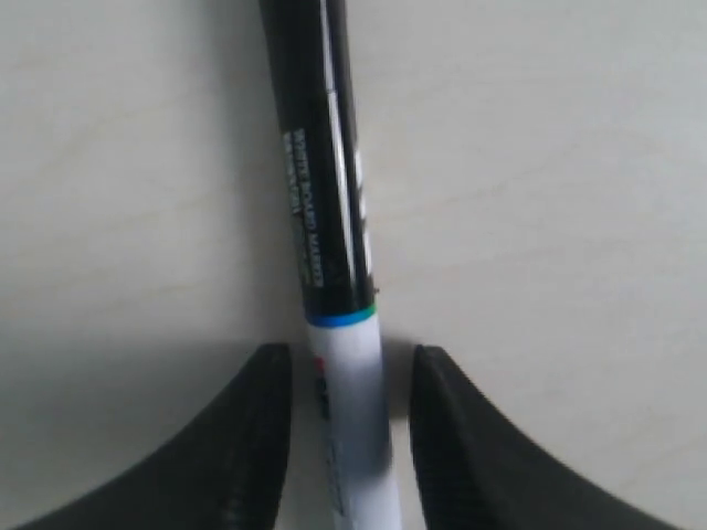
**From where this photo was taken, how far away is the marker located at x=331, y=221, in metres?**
roughly 0.095 m

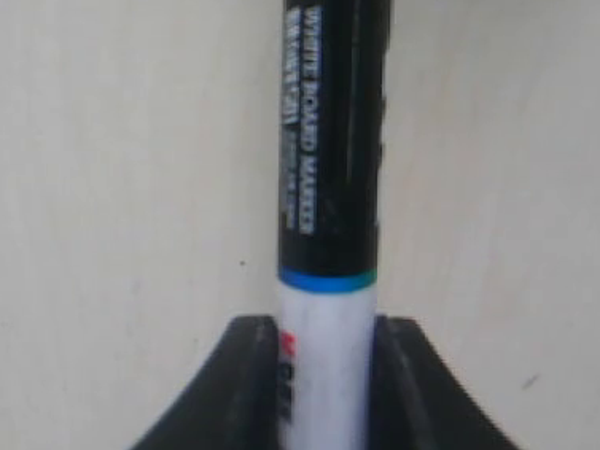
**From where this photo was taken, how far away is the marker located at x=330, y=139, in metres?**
roughly 0.094 m

